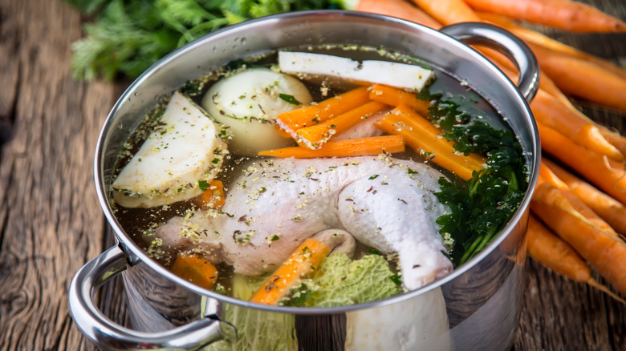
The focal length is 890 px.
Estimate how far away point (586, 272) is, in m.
0.579
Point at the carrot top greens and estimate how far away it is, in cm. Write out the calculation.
Pixel: (485, 185)
Edge pixels: (470, 97), (483, 248)
Apparent size = √((483 - 470)² + (248 - 97)²) = 152 px
True size ≈ 8.5 cm
Distance = focal length · true size / apparent size = 890 · 8.5 / 152 = 49.8 cm
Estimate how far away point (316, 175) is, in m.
0.511
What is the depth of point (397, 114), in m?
0.538
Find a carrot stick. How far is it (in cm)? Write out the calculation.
Pixel: (343, 148)
Edge pixels: (258, 155), (403, 143)
Apparent size = √((403 - 258)² + (155 - 143)²) = 145 px
True size ≈ 8.5 cm
Distance = focal length · true size / apparent size = 890 · 8.5 / 145 = 52.2 cm
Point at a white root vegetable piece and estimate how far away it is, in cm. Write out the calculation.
Pixel: (355, 69)
Edge pixels: (278, 59), (431, 78)
Apparent size = √((431 - 278)² + (78 - 59)²) = 154 px
True size ≈ 9.8 cm
Distance = focal length · true size / apparent size = 890 · 9.8 / 154 = 56.6 cm
